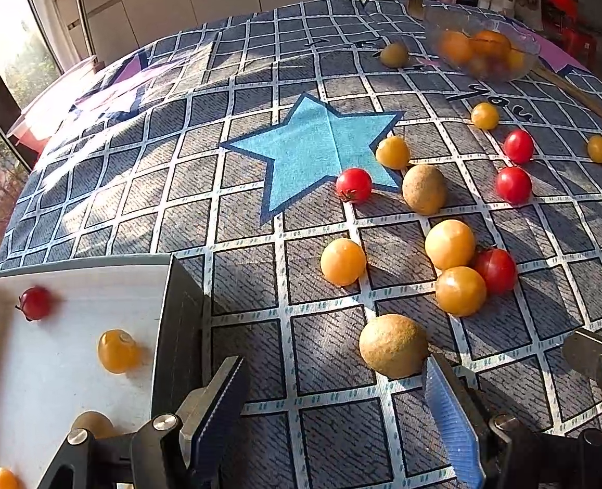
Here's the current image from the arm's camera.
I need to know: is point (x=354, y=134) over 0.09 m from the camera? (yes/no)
Yes
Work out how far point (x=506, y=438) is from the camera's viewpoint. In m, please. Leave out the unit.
0.06
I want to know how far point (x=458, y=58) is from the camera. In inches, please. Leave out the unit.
10
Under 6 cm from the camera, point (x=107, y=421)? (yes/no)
No
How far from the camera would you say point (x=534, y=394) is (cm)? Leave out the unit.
10
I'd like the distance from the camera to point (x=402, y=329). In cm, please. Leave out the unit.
11
